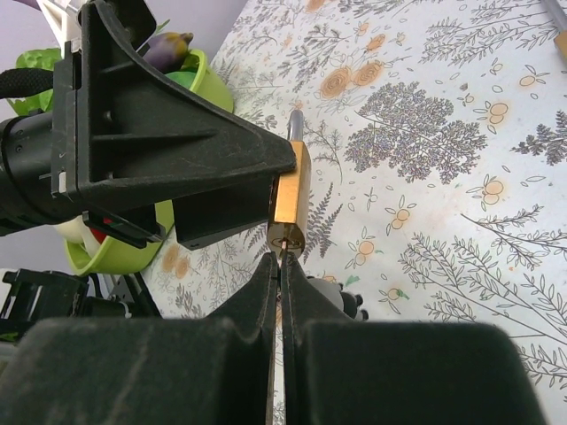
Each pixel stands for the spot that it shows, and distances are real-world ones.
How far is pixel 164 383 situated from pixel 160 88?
0.149 m

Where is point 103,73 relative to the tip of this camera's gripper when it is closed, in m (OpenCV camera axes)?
(-0.077, -0.081, 0.000)

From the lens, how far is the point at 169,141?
0.144 meters

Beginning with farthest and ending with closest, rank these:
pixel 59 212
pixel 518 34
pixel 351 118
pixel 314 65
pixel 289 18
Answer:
pixel 289 18 → pixel 314 65 → pixel 351 118 → pixel 518 34 → pixel 59 212

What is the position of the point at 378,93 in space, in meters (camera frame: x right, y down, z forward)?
(0.088, -0.114, 0.321)

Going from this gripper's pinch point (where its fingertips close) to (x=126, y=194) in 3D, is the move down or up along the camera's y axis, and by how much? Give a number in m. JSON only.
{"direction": "up", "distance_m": 0.028}

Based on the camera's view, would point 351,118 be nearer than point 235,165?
No

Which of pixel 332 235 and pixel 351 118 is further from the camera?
pixel 351 118

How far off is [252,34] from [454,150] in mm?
455

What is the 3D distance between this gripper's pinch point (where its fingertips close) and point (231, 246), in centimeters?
24.1

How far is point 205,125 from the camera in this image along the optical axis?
148 mm

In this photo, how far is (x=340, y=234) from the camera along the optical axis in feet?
0.943

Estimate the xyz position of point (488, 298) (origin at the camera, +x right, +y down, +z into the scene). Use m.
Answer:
(0.117, 0.047, 0.197)

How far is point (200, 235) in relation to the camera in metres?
0.197

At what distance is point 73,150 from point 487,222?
0.223 meters

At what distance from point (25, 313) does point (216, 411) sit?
0.428 meters

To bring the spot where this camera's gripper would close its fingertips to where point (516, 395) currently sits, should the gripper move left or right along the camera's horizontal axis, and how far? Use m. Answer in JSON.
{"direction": "right", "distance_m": 0.022}

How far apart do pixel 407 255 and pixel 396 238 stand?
0.016m

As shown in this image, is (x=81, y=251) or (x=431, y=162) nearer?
(x=431, y=162)

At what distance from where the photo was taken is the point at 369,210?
277 mm

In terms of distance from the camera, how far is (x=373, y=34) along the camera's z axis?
1.182ft

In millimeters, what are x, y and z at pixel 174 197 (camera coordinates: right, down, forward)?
(-45, -8, 143)

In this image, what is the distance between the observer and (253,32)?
0.578 metres

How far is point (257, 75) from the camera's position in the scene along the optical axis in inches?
19.81

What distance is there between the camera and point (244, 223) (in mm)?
193

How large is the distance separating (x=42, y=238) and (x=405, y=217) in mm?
680

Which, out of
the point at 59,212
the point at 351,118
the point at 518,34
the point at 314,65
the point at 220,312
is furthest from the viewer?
the point at 314,65
